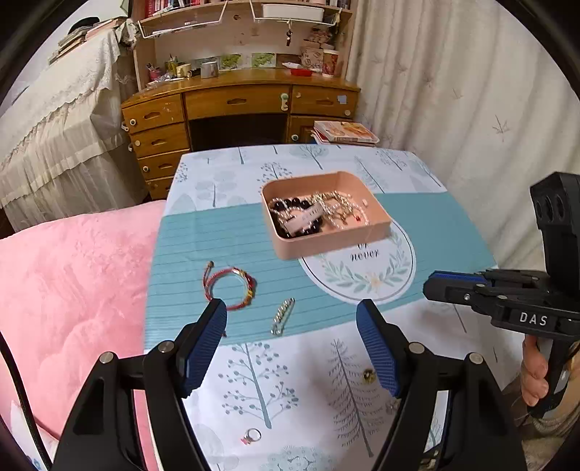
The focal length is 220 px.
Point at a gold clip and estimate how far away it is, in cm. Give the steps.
Location: (282, 316)
Opposite edges: (274, 335), (290, 297)
Size in pixels = sqrt((290 - 274)**2 + (335 - 297)**2) = 41 px
Real size ~ 5.1 cm
Depth = focal length * real size / size in pixels = 220 * 5.1 / 41 = 27.4 cm
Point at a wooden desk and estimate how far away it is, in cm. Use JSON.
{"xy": [239, 108], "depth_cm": 87.6}
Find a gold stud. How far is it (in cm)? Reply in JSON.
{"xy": [368, 375], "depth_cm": 22.0}
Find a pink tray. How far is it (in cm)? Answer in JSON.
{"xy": [331, 242], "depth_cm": 31.0}
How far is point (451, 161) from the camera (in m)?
0.505
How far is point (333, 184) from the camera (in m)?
0.395
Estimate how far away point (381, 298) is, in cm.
28.5
